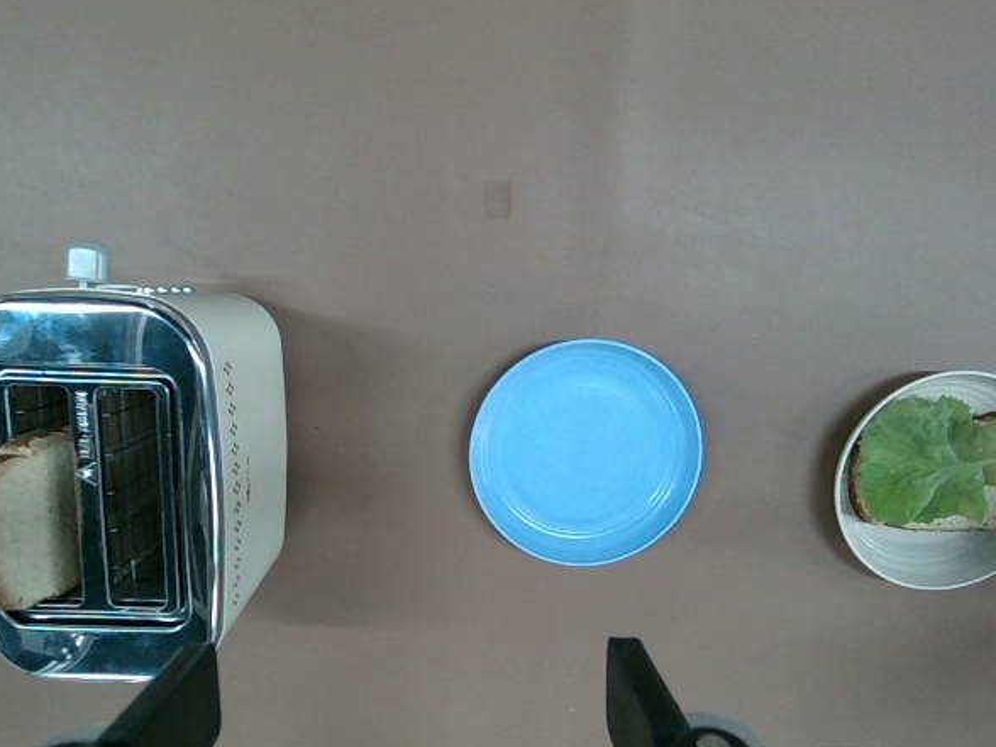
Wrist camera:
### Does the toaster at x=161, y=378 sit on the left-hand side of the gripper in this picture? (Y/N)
Y

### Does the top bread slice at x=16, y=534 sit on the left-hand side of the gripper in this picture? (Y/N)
Y

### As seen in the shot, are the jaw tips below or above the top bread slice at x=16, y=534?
below

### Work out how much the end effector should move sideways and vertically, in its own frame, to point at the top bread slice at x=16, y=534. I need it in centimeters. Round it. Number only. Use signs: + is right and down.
(-24, 3)

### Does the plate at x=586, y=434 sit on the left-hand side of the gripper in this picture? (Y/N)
N

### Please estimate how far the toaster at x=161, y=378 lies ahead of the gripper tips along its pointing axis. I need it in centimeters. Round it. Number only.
22

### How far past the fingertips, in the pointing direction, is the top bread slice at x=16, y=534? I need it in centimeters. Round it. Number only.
21

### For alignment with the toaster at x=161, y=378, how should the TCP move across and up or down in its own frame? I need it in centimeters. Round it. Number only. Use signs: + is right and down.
(-16, -6)

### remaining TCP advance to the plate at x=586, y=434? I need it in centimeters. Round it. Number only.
41

